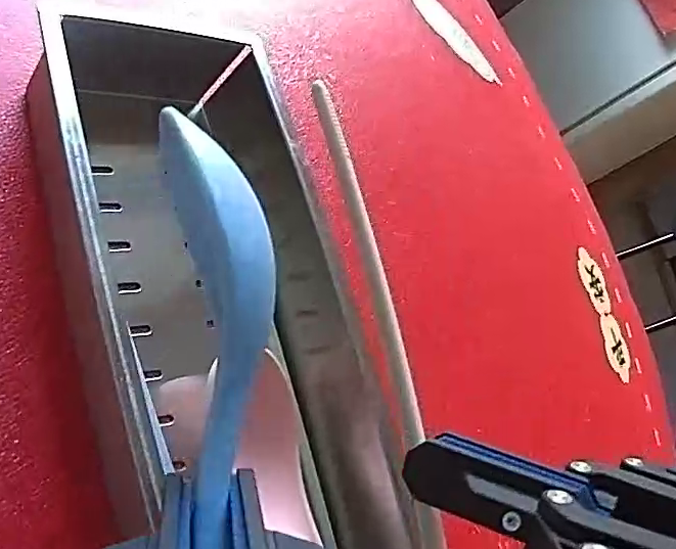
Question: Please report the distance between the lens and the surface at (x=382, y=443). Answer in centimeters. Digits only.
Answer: 21.3

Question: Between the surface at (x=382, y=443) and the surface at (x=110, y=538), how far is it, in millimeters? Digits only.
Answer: 97

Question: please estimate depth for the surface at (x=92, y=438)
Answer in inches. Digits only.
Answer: 7.1

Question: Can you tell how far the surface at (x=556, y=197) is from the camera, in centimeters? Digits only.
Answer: 52.0

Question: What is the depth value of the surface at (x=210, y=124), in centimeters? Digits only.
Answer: 26.9

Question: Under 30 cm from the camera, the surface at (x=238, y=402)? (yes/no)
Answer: Yes.

